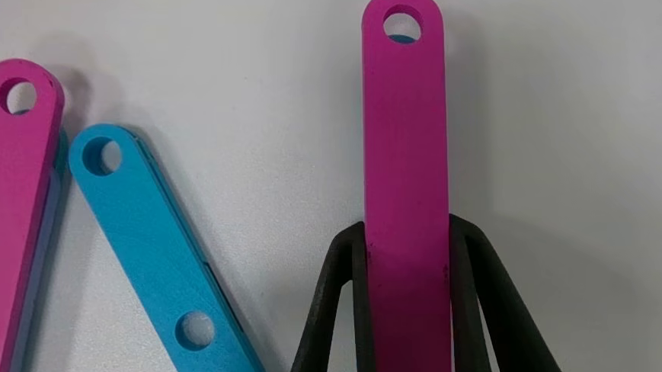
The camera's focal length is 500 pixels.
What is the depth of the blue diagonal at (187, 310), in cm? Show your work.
Actual span: about 1.9 cm
Endpoints: (154, 328), (223, 291)
Span in pixels = sqrt((223 - 154)^2 + (328 - 291)^2) = 78 px
Depth = focal length * actual span / span in pixels = 500 * 1.9 / 78 = 12.2 cm
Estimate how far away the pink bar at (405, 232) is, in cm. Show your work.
Actual span: about 2.0 cm
Endpoints: (365, 233), (448, 231)
Span in pixels = sqrt((448 - 365)^2 + (233 - 231)^2) = 83 px
Depth = focal length * actual span / span in pixels = 500 * 2.0 / 83 = 12.0 cm
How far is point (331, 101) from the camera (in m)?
0.134
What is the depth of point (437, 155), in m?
0.118
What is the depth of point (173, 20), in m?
0.134
